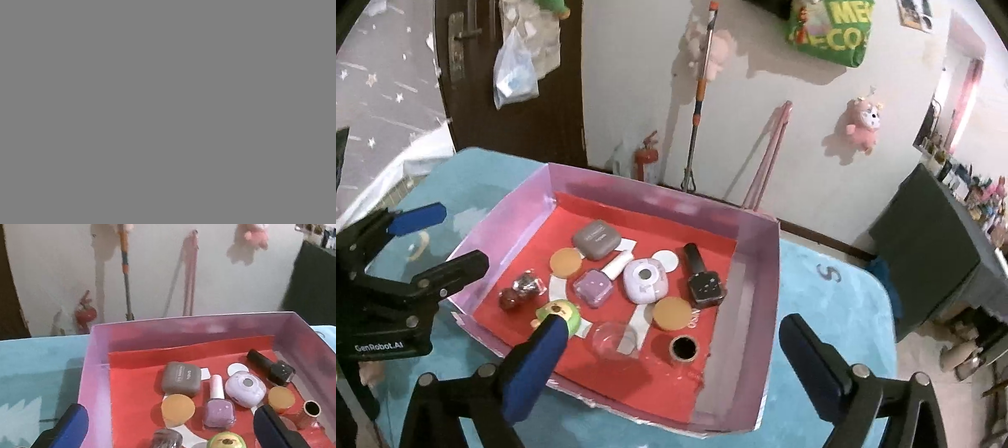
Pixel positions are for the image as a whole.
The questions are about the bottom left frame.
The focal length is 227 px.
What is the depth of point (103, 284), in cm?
122.7
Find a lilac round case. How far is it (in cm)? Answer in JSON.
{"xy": [246, 392], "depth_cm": 26.0}
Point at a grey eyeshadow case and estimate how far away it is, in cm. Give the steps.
Position in the image: (180, 380)
Edge pixels: (162, 377), (201, 381)
Span in the image = √((201 - 162)² + (381 - 377)²) = 39 px
Real span ≈ 4.9 cm
Distance from the camera = focal length × real span / span in the image = 227 × 4.9 / 39 = 28.5 cm
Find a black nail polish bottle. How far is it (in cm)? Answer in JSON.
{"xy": [271, 366], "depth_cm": 29.5}
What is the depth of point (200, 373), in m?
0.294
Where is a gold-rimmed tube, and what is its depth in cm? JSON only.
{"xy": [309, 412], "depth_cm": 22.8}
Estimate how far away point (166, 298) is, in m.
1.354
